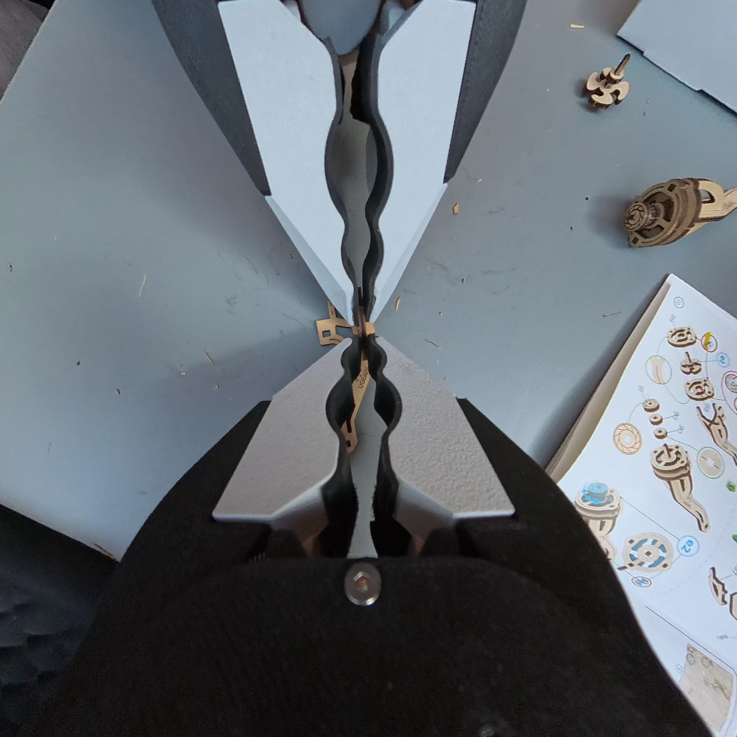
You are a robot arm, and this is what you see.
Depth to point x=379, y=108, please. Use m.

0.089m

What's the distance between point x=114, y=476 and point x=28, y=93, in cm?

20.5cm

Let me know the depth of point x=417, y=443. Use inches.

3.2in

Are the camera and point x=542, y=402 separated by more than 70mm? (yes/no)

yes

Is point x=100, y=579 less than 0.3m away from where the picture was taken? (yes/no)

yes

